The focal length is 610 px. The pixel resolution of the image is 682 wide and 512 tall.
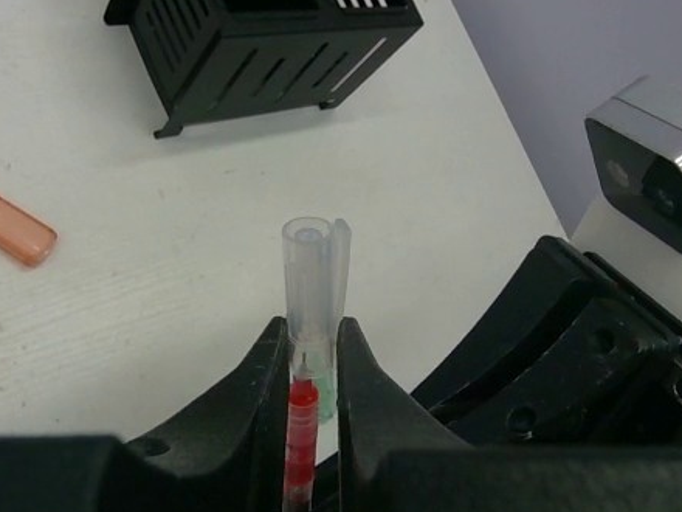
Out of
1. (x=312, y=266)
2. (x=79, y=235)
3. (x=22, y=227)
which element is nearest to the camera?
(x=312, y=266)

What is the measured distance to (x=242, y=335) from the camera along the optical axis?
17.53 inches

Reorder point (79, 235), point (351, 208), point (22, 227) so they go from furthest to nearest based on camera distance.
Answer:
point (351, 208), point (79, 235), point (22, 227)

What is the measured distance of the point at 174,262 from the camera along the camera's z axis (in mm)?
434

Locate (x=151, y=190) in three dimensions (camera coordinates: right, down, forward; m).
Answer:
(-0.139, -0.048, 0.443)

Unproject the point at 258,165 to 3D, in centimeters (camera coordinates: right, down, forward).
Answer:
(-6.9, -7.5, 50.4)

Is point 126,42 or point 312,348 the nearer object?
point 312,348

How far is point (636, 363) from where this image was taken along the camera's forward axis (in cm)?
16.7

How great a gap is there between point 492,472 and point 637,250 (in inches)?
7.12

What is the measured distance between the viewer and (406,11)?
47.0 cm

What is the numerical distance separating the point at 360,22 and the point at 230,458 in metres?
0.413

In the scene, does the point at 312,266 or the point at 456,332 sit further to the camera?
the point at 456,332

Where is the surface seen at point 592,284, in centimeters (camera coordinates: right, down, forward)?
(7.9, 0.9, 19.0)

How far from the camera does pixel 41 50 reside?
43.2 centimetres

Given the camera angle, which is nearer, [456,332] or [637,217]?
[637,217]

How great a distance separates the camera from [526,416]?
0.181 m

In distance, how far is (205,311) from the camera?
43.5cm

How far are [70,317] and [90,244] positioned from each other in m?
0.052

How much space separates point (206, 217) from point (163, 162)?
0.053m

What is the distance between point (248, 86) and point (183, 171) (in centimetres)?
8.2

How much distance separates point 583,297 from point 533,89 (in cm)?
62.8

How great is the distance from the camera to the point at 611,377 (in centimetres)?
16.8

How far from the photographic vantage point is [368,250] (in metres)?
0.540
